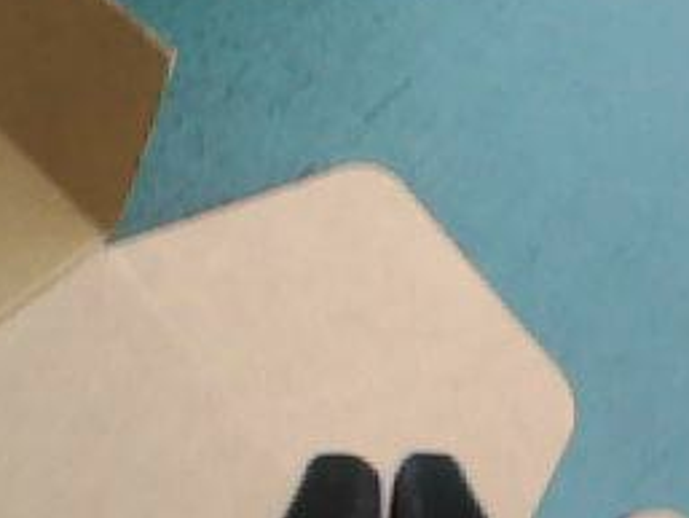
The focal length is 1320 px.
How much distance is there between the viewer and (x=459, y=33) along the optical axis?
49.6 cm

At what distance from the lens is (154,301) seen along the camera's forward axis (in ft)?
1.432

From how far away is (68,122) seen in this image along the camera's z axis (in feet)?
1.356

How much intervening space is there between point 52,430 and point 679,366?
0.730ft

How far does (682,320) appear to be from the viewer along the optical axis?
1.598ft

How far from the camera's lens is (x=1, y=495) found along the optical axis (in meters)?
0.406

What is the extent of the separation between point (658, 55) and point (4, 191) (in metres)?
0.255

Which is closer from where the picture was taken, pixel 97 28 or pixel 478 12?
pixel 97 28

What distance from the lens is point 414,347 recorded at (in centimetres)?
45.7

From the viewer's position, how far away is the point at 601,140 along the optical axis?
499mm

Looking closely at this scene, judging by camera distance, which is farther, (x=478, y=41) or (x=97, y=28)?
(x=478, y=41)

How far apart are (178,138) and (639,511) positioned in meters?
0.205

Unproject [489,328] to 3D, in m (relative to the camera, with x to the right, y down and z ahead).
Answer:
(0.051, 0.024, 0.466)

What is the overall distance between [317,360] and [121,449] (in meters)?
0.071

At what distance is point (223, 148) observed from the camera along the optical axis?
18.02 inches

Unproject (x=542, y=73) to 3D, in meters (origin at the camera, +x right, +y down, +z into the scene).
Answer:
(0.076, -0.071, 0.500)

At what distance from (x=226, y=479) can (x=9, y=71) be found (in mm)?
146

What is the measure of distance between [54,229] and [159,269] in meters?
0.036

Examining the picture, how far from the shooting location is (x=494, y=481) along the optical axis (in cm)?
45.1

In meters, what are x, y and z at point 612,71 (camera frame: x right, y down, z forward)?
(0.104, -0.073, 0.509)
